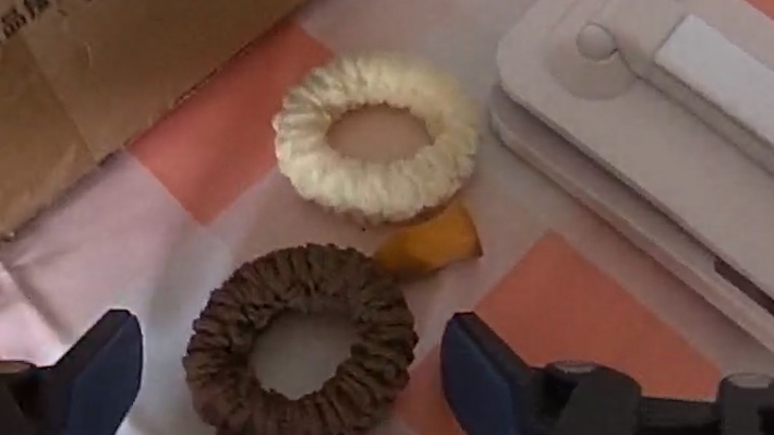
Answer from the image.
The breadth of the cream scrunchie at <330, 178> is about 4.6 centimeters.
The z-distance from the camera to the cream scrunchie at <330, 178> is 17.9 centimeters.
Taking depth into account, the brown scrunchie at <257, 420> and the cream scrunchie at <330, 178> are 5.6 centimeters apart.
